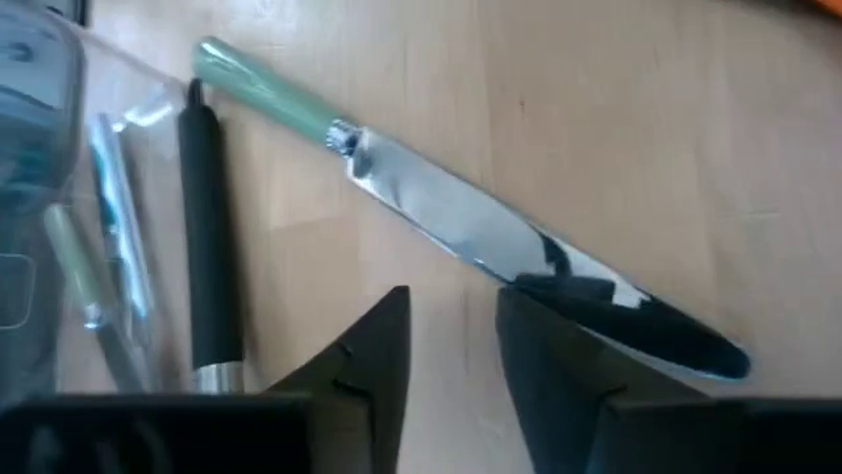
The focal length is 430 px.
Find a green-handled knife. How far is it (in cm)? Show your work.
Location: (469, 223)
Edges: (447, 251), (482, 192)
Span in pixels = √((482 - 447)² + (251 - 192)²) = 69 px
True span ≈ 1.9 cm
Depth = focal length · true span / span in pixels = 430 · 1.9 / 69 = 11.8 cm
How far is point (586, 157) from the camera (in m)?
0.108
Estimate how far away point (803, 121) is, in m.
0.086
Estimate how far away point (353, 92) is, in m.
0.153
